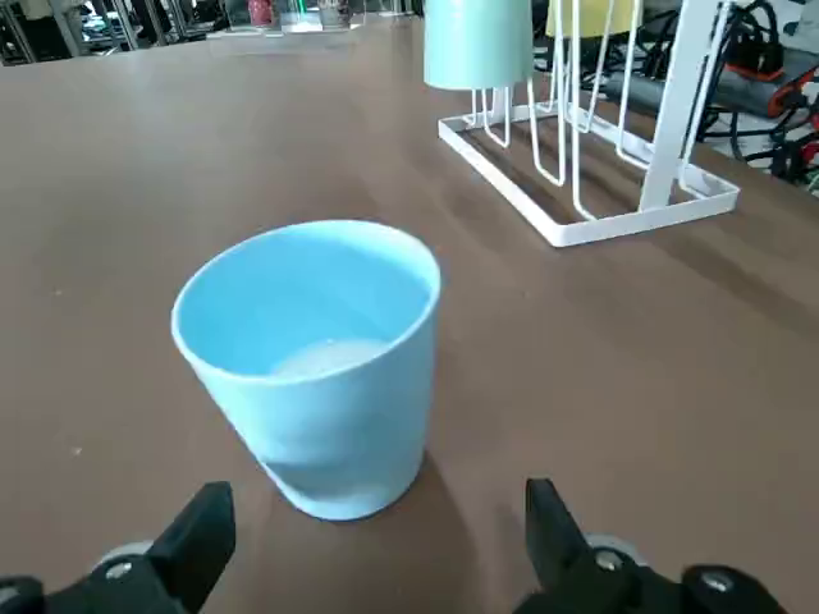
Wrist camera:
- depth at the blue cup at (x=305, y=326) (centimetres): 17.9
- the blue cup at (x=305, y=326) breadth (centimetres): 7.1
